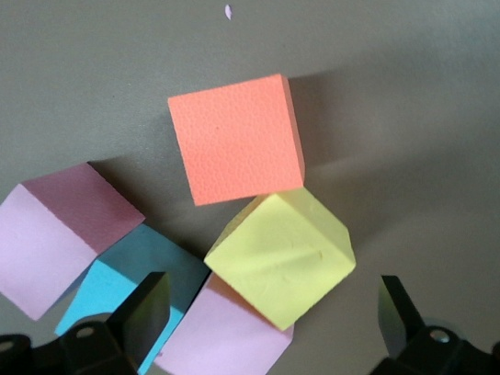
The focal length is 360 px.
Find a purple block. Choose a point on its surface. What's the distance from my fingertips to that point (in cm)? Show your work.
Where the fingertips would meet: pixel (274, 293), depth ~ 16.4 cm
Purple block: pixel (62, 218), depth ~ 20.3 cm
Ahead = object depth - fingertip depth = 20.3 - 16.4 = 3.9 cm
Right of the fingertips ~ -12.5 cm
Down from the fingertips ~ -2.8 cm
Total distance = sqrt(ahead**2 + right**2 + down**2) = sqrt(3.9**2 + (-12.5)**2 + (-2.8)**2) = 13.4 cm
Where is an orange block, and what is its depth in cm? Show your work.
Location: (235, 130)
Edge pixels: (227, 87), (251, 196)
Size in pixels = sqrt((251 - 227)**2 + (196 - 87)**2) = 112 px
Real size ~ 5.8 cm
Distance from the camera = focal length * real size / size in pixels = 360 * 5.8 / 112 = 18.6 cm
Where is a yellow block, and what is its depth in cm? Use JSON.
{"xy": [282, 253], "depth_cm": 19.6}
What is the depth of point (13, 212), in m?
0.201
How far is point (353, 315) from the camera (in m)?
0.266
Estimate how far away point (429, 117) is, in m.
0.237
